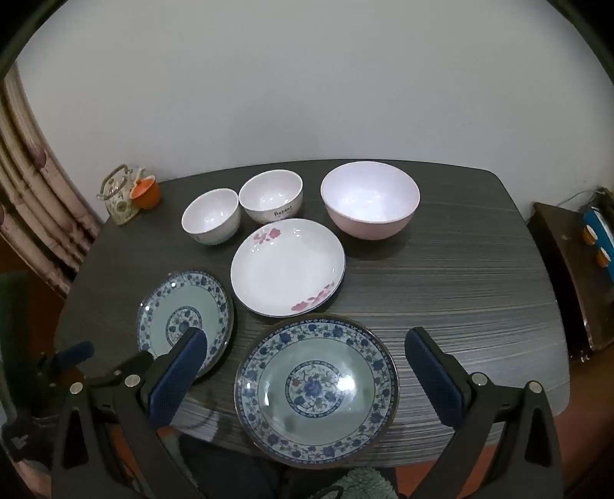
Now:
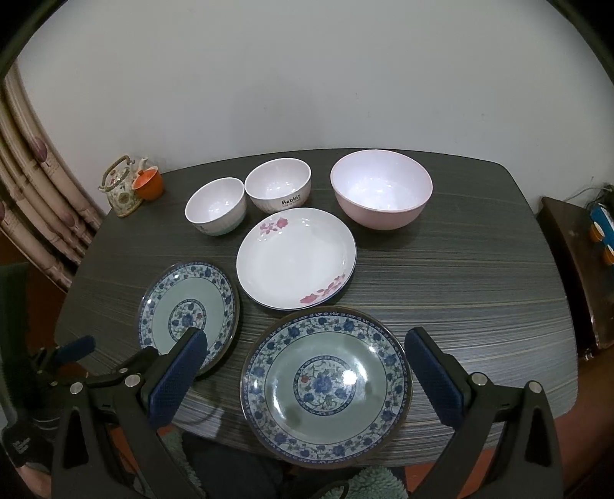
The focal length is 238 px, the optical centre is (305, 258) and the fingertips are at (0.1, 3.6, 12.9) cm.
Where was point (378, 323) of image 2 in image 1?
[366, 329]
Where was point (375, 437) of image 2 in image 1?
[364, 439]
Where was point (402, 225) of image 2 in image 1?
[390, 234]
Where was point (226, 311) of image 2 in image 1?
[221, 318]
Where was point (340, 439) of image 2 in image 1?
[330, 441]
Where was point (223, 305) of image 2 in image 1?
[218, 312]
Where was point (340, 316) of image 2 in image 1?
[330, 322]
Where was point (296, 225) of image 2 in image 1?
[288, 236]
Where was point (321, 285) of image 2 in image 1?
[311, 293]
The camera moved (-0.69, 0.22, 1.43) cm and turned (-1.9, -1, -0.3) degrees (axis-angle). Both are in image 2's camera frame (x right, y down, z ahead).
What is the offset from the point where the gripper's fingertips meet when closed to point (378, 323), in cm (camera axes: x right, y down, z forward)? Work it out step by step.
In image 1: (366, 329)
Lens distortion: small
With the camera's turn undone = (366, 329) rotated by (1.9, 1, 0.3) degrees = (370, 321)
Shift in x = 370 − 378 = -8 px, too small to triangulate
Depth ≈ 25.2 cm
Right of the camera ≈ 8.3 cm
Down from the camera ≈ 7.2 cm
Offset = (right, down, depth) − fingertips = (8.3, 7.2, 25.2) − (0.1, 3.6, 12.9) = (8.2, 3.6, 12.3) cm
Would the fingertips close on that exact spot? no
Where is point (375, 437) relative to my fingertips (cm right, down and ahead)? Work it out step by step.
In image 1: (364, 439)
Lens distortion: too large to triangulate
Depth ≈ 18.7 cm
Right of the camera ≈ 7.3 cm
Down from the camera ≈ 18.6 cm
Offset = (right, down, depth) − fingertips = (7.3, 18.6, 18.7) − (0.1, 3.6, 12.9) = (7.2, 15.0, 5.8) cm
Would the fingertips close on that exact spot? no
